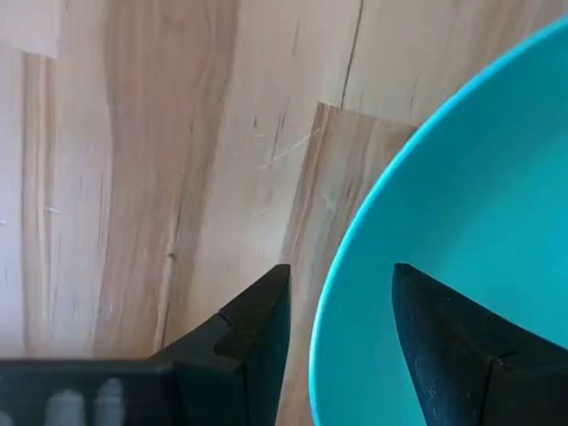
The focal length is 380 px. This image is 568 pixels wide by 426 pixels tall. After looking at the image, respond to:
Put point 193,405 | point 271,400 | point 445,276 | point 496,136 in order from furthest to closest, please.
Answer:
point 445,276, point 496,136, point 271,400, point 193,405

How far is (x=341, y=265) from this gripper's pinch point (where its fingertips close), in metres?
0.02

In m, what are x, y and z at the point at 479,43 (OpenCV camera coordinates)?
(0.069, -0.060, 0.130)

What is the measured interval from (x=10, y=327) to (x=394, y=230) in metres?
0.17

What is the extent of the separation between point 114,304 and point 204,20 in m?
0.12

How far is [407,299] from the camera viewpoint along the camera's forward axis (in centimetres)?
9.0

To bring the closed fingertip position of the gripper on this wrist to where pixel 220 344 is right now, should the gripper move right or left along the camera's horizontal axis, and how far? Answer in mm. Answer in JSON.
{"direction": "left", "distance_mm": 28}

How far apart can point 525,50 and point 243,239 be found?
116mm

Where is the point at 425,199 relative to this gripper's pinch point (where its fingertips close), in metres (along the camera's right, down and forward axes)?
(0.032, -0.025, 0.025)

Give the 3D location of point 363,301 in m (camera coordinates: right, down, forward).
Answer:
(0.030, 0.033, 0.140)

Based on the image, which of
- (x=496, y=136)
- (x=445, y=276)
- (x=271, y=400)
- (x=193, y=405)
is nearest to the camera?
(x=193, y=405)

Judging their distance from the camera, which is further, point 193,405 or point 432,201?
point 432,201

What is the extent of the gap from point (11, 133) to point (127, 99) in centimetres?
4.5

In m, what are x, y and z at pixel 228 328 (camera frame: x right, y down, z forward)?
(-0.010, 0.020, 0.068)

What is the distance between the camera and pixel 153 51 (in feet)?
0.45

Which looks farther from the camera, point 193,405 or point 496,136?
point 496,136

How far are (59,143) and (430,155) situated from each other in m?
0.13

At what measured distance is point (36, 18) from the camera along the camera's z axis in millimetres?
133

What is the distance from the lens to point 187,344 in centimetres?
6.3

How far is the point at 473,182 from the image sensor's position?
0.14 meters

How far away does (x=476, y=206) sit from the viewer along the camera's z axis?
0.467 ft

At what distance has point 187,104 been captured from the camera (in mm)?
141

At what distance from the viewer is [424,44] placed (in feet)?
0.43

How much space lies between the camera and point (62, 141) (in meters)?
0.15

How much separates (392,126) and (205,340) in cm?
10.8

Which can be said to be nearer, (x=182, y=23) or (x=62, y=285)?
(x=182, y=23)

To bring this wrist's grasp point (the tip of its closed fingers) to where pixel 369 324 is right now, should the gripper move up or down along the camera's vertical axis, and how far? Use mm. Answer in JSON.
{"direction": "down", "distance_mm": 23}
